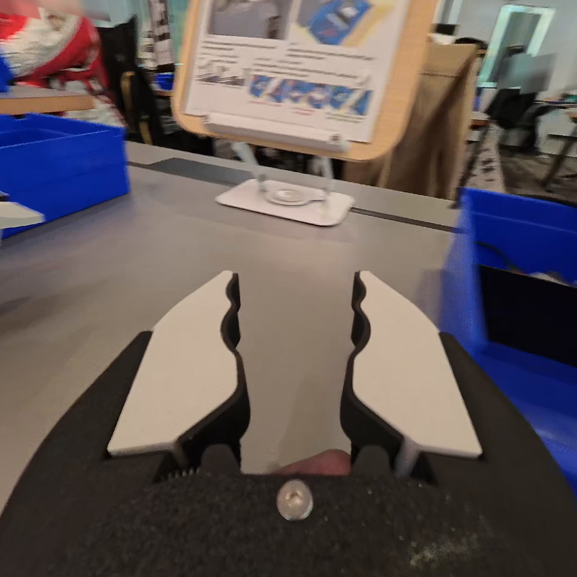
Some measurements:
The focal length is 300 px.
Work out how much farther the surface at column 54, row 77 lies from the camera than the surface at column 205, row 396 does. 40.1 inches
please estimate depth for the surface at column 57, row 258 14.3 inches
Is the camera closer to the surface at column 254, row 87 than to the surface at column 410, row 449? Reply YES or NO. NO
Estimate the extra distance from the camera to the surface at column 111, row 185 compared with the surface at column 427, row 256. 3.7 inches
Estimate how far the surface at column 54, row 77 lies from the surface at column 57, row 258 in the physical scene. 45.0 inches
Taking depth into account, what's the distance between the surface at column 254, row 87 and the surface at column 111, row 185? 11.2 inches
